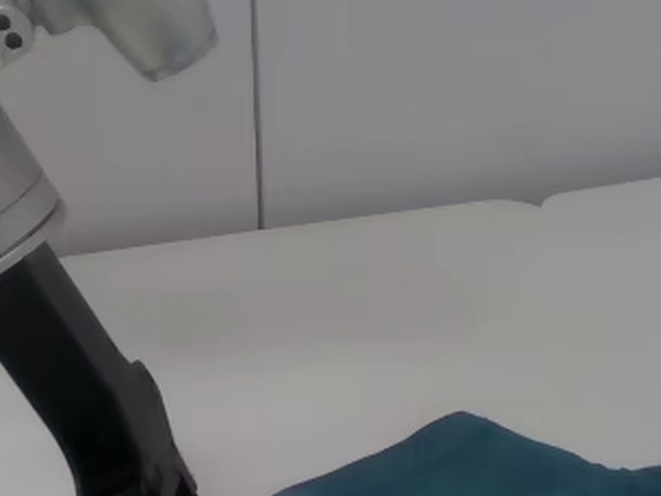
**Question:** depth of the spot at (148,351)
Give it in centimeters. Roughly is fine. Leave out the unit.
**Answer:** 67

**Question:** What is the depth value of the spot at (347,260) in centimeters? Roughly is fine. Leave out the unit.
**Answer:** 78

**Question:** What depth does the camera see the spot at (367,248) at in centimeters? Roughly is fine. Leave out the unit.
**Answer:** 80

